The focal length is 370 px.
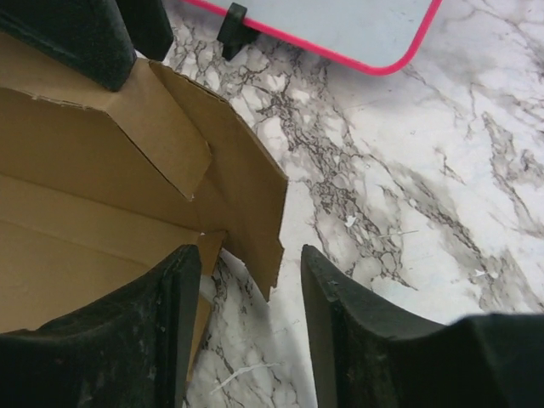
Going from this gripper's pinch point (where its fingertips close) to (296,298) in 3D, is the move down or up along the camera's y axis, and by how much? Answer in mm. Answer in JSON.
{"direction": "down", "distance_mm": 37}

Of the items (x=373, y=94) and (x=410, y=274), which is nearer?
(x=410, y=274)

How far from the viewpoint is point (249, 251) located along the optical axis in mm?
204

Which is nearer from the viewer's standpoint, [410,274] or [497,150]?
[410,274]

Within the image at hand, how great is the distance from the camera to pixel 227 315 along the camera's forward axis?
0.21 meters

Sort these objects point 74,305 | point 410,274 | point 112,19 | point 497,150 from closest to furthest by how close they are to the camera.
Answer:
point 112,19 < point 74,305 < point 410,274 < point 497,150

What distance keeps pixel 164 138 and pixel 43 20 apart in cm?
4.7

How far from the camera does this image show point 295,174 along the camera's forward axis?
260 millimetres

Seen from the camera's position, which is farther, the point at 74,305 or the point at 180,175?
the point at 74,305

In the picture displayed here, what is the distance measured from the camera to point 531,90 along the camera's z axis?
0.31 meters

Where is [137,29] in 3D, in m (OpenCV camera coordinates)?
(-0.053, -0.068, 0.142)

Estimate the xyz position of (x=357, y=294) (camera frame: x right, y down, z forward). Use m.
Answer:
(0.021, 0.022, 0.092)

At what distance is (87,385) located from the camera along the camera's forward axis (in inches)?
2.18

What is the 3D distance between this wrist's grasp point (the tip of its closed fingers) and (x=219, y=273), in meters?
0.08

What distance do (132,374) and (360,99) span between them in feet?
0.89

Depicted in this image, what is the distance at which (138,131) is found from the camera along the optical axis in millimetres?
116

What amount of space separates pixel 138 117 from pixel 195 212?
102mm

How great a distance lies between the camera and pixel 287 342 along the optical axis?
20.9 cm

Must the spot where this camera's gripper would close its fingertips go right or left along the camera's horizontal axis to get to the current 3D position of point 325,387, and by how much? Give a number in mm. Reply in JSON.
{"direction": "right", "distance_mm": 22}

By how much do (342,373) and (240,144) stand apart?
88mm

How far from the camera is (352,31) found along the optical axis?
0.873 feet

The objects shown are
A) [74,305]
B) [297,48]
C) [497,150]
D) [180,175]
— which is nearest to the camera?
[180,175]

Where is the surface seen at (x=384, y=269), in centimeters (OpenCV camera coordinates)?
(7.0, 4.1, 23.2)

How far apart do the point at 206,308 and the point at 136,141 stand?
0.417 ft

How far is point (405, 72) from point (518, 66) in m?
0.10

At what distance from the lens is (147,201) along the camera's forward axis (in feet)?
0.71

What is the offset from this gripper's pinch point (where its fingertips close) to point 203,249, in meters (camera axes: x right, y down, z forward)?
(-0.033, 0.008, 0.077)
